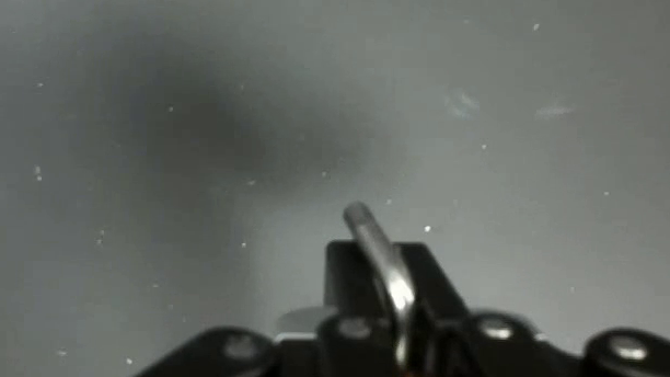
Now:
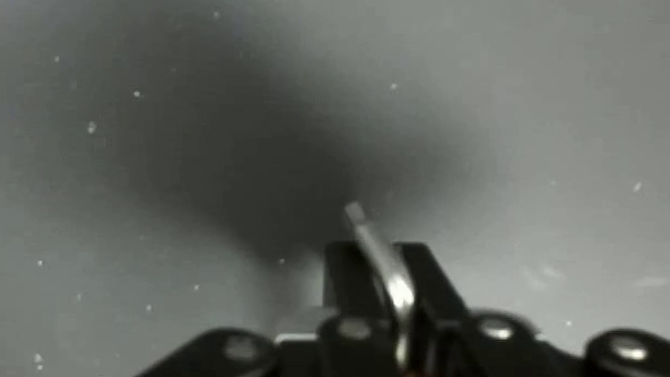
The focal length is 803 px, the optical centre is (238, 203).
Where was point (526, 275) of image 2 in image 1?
[447, 105]
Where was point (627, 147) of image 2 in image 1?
out of view
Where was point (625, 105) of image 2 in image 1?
out of view
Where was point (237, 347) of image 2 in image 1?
on the gripper
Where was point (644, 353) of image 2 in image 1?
on the gripper
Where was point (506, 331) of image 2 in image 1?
on the gripper
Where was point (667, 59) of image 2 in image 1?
out of view
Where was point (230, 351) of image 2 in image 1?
on the gripper
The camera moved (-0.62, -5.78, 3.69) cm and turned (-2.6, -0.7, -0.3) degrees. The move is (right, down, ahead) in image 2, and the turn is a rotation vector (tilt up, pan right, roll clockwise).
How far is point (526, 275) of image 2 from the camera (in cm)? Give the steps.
Same point in image 1: (447, 105)
Lens distortion: small
With the camera's turn undone = (447, 105) rotated by (2.6, 0.7, 0.3) degrees = (460, 69)
Parallax in y = 69 - 275 = -206 px
Pixels from centre = 69 - 203 = -134 px
Depth = (focal length * move down - pixels from centre * move ahead) / parallax = (803 * (-5.78) - (-134) * 3.69) / (-206) = (-4641.34 - (-494.46)) / (-206) = -4146.88 / (-206) = 20.1 cm
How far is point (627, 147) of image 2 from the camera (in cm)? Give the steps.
Same point in image 1: out of view, so can't triangulate
Depth by eye ≈ 19.3 cm
